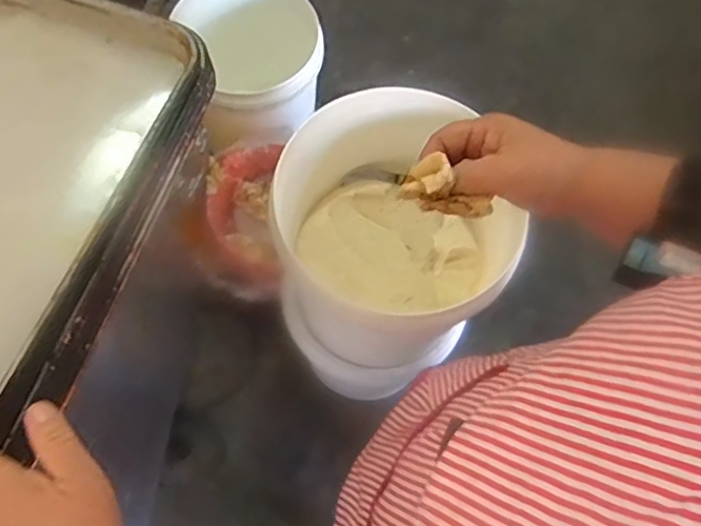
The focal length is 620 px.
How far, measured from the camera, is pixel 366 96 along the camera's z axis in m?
0.764

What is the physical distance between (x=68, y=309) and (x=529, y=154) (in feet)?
1.088

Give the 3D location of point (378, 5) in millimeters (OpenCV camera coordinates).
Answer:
(84, -772, 1852)

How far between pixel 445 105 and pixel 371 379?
1.583 feet

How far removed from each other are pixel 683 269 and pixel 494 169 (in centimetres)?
13.4

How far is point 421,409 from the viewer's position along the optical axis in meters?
0.466

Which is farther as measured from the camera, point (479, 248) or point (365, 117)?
point (479, 248)

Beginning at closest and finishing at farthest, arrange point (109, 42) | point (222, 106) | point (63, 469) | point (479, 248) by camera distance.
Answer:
point (63, 469) < point (109, 42) < point (479, 248) < point (222, 106)

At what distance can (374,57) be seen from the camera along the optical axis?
179.4 centimetres

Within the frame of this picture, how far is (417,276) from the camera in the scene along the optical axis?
0.881 metres

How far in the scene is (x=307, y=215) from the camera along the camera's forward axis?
83.6 centimetres

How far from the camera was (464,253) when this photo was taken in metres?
0.867

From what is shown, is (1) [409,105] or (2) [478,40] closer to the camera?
(1) [409,105]

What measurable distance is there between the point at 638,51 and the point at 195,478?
5.414 feet

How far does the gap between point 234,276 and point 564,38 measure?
1.188 m

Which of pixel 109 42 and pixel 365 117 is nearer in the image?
pixel 109 42

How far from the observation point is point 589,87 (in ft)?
5.951

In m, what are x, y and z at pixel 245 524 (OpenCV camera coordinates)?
(-0.210, 0.523, 1.236)

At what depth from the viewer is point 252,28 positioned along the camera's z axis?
137.4 cm

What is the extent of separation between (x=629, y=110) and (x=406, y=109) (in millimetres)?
1303

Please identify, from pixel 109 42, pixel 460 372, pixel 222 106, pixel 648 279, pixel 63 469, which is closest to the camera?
pixel 63 469

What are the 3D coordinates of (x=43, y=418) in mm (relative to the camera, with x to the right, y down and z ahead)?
(-182, 92, 365)

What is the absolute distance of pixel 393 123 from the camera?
782 millimetres
